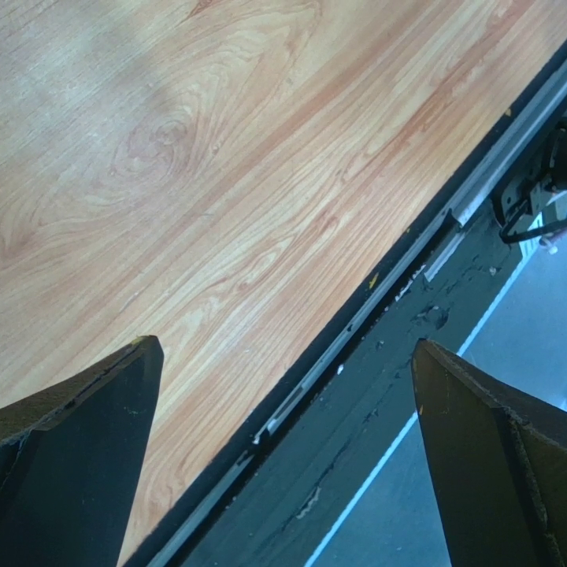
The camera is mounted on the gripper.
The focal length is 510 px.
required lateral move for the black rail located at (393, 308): right
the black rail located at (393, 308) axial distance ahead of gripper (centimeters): 15.7
